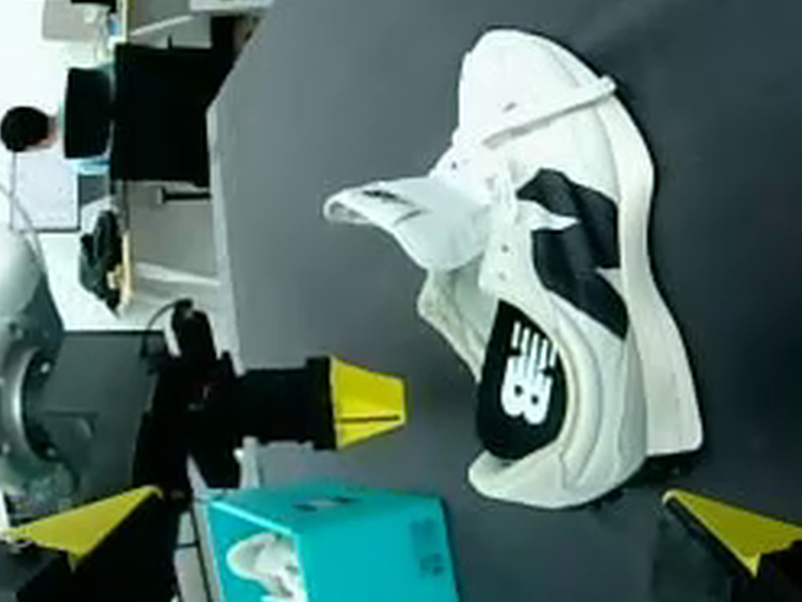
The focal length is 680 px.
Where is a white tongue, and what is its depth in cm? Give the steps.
Pixel: (438, 221)
Opposite edges: (362, 188), (480, 247)
Span in pixels = sqrt((480 - 362)^2 + (247 - 188)^2) = 132 px
Physical span: about 6.5 cm
Distance from the camera = focal length * physical span / span in pixels = 680 * 6.5 / 132 = 33.5 cm
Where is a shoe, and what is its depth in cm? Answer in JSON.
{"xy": [525, 228], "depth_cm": 35.2}
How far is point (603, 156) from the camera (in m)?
0.36
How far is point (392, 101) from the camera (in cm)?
62.8
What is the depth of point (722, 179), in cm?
33.1
